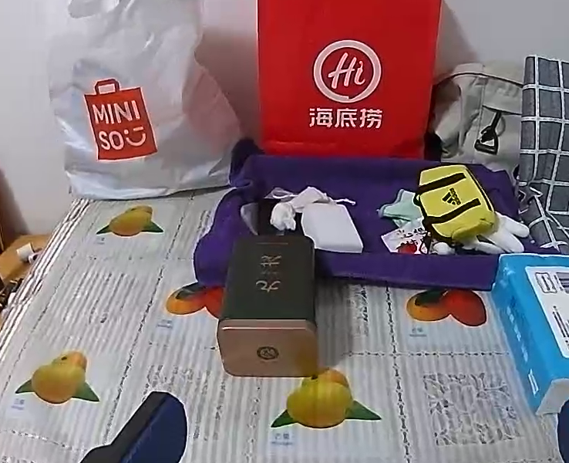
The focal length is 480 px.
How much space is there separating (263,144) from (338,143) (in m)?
0.105

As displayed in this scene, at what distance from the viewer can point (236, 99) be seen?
0.729 metres

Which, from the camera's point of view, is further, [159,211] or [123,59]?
[159,211]

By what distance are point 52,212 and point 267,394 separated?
2.254 feet

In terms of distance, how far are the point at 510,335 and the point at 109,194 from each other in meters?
0.533

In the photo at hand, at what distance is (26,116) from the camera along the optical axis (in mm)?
754

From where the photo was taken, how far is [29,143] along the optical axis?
0.786 m

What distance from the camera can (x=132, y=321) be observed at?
1.513 feet

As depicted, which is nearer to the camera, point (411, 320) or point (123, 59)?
point (411, 320)

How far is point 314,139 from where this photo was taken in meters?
0.643

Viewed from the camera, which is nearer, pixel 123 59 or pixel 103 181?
pixel 123 59

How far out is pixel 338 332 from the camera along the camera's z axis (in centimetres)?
44.2

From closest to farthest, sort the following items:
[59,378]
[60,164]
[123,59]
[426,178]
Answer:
[59,378] → [123,59] → [426,178] → [60,164]

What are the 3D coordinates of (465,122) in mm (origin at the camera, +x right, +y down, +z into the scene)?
(250, -158, 624)

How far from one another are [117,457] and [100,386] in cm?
35.5

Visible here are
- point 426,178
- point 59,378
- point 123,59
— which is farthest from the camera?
point 426,178

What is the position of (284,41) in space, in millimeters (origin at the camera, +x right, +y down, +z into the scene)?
(-7, -239, 567)

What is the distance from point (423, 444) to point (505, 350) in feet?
0.456

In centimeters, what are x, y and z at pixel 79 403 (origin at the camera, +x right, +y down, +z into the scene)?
(-19.0, 14.8, 38.0)

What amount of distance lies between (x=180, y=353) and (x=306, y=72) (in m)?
0.374

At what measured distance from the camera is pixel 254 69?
698mm

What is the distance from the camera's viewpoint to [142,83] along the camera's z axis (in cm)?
51.3

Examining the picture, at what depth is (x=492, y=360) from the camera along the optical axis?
404mm
